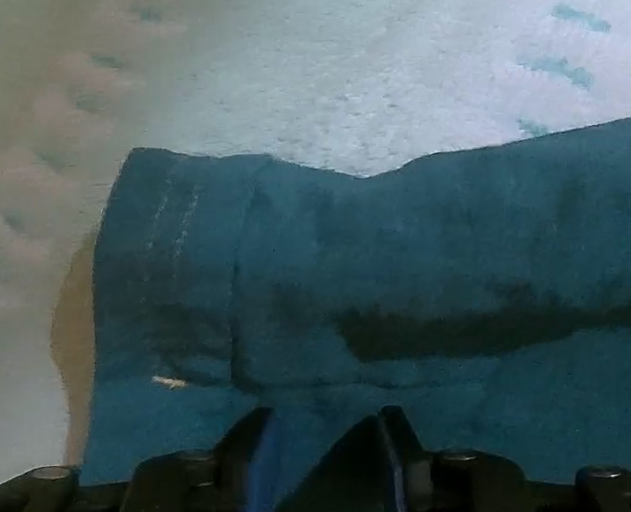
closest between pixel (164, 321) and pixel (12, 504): pixel (12, 504)
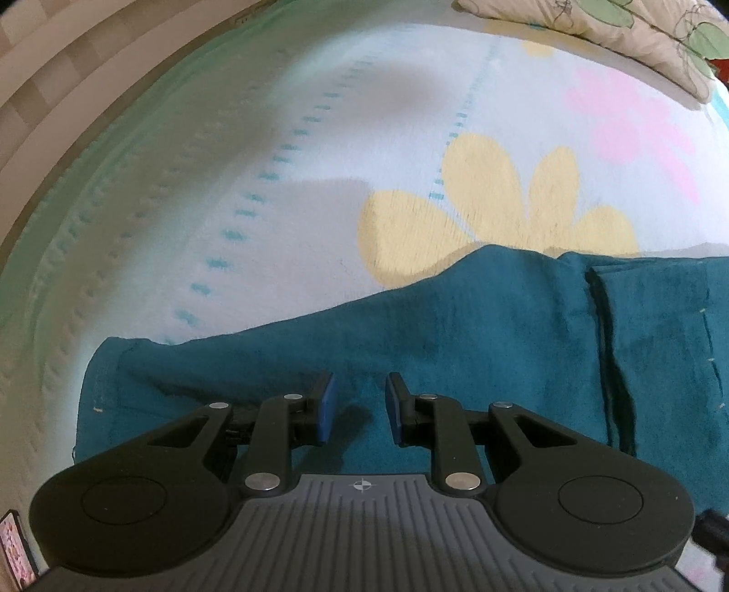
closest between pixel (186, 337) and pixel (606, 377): pixel (606, 377)
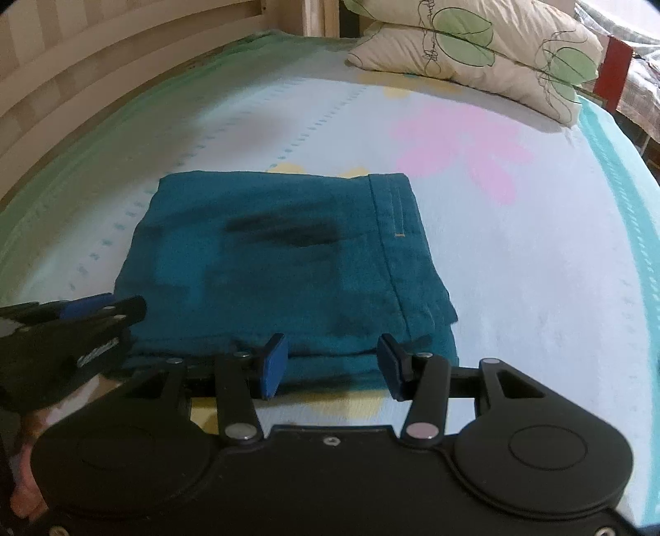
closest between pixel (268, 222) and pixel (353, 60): pixel (268, 222)
